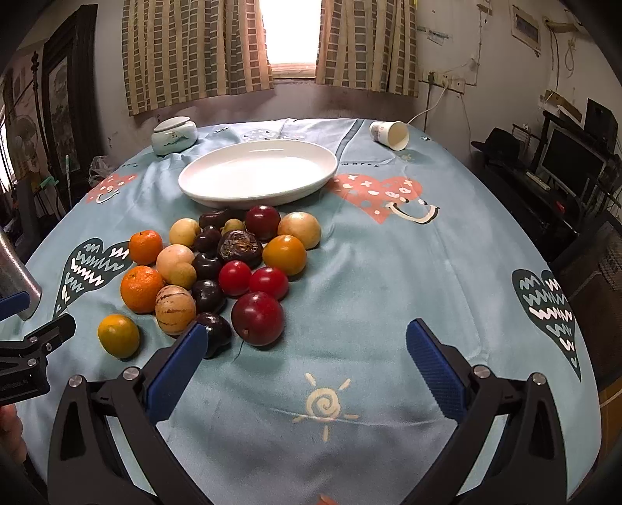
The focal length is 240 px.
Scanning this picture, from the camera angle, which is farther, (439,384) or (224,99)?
(224,99)

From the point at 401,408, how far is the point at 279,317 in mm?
112

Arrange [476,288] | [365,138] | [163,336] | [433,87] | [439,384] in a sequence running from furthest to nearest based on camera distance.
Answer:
[433,87] > [365,138] > [476,288] > [163,336] > [439,384]

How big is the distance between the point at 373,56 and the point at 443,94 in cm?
46.2

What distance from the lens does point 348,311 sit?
197 millimetres

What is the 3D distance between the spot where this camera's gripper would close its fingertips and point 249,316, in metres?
0.05

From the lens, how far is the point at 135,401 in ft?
0.15

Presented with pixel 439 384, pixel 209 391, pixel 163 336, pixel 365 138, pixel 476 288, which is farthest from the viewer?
pixel 365 138

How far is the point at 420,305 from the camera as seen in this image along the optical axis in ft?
0.65

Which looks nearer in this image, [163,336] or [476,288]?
[163,336]

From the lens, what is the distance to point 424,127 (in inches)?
39.49

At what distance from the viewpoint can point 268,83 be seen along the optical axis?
3.006 feet

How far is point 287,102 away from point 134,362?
1.21m

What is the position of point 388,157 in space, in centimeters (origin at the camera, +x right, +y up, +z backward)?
(16.9, 20.2, -45.2)

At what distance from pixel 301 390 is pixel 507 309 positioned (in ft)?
0.71

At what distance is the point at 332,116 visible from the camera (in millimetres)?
1053

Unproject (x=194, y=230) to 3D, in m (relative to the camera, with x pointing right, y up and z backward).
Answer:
(-0.128, 0.026, -0.246)

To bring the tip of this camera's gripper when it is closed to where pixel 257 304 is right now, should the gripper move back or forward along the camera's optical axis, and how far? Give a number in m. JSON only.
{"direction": "forward", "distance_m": 0.036}

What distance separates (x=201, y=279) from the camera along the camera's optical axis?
209 mm

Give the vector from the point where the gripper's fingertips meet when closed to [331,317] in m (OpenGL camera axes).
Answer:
(0.018, -0.016, -0.064)

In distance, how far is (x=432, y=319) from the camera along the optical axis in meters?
0.18

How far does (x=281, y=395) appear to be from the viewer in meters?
0.14

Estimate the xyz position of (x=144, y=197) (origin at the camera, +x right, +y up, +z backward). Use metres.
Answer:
(-0.298, 0.103, -0.353)

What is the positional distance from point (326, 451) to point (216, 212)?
256 mm

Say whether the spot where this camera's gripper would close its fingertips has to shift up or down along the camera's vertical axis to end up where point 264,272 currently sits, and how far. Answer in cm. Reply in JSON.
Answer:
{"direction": "up", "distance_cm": 2.1}

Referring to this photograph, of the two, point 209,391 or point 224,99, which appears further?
point 224,99

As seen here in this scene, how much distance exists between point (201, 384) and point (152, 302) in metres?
0.09
